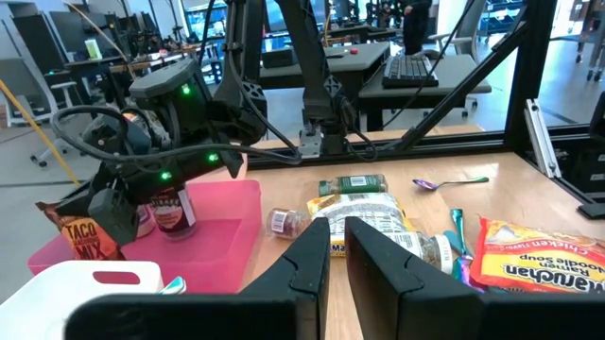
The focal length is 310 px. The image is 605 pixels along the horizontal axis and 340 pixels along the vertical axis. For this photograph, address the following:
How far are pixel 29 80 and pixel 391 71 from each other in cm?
390.6

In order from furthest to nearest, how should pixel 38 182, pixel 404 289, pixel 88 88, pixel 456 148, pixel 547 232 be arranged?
pixel 88 88, pixel 38 182, pixel 456 148, pixel 547 232, pixel 404 289

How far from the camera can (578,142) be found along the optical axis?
58.4cm

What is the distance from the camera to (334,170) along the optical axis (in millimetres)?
629

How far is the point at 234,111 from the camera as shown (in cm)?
36.5

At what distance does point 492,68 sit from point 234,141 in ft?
1.552

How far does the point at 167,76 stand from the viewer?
0.309 m

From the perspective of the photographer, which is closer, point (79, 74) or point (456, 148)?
point (456, 148)

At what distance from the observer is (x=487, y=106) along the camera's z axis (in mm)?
3129

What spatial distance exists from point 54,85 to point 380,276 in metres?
4.418

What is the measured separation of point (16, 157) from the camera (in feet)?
12.083

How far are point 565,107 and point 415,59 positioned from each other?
277.4 centimetres

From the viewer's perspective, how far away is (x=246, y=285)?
37.8cm

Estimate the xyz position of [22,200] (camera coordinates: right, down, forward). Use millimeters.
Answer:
(-2460, 241, 2635)

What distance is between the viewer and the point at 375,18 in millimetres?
3415

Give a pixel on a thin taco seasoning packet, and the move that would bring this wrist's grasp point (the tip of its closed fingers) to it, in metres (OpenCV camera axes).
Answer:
(80, 239), offset (-0.294, 0.065, 0.275)

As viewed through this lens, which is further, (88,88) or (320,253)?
(88,88)

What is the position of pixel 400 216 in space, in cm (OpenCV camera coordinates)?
(12.9, 5.9, 41.4)

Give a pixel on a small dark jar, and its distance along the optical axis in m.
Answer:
(170, 210), 0.448 m
